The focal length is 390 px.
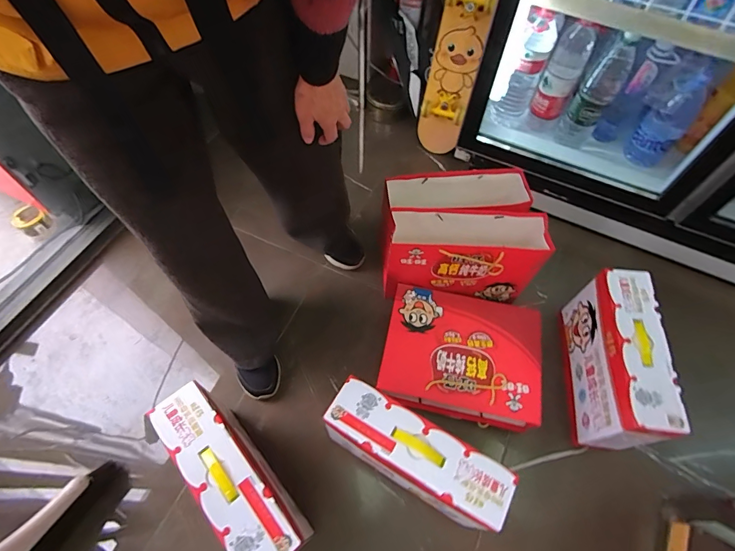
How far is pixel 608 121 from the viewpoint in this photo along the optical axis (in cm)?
114.2

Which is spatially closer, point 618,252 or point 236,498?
point 236,498

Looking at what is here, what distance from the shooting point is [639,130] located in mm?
1078

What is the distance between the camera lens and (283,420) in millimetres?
900

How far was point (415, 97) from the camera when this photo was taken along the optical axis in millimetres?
1260

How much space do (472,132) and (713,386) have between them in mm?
923

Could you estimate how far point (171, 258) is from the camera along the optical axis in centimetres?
58.8

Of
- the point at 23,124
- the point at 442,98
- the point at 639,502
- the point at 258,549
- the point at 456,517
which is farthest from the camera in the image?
the point at 442,98

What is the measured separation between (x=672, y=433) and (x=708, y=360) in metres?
0.53

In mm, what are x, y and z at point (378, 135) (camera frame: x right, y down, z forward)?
(41, -518, 1460)

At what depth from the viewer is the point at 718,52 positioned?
0.79 metres

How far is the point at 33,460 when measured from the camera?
1.14 meters

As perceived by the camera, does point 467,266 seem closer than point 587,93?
Yes

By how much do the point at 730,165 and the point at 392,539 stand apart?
1.09 metres

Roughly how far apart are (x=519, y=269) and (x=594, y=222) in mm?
419

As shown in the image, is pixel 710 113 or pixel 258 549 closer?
pixel 258 549

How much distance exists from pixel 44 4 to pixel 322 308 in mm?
825

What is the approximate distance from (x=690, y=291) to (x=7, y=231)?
1931 millimetres

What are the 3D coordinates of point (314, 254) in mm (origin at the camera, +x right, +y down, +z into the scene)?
(-150, -61, 1125)

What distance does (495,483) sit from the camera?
0.63m

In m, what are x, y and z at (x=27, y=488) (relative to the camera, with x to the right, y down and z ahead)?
(-0.911, 0.571, 1.056)

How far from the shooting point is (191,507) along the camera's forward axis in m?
0.81

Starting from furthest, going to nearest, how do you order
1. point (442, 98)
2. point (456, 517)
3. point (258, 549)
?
1. point (442, 98)
2. point (456, 517)
3. point (258, 549)
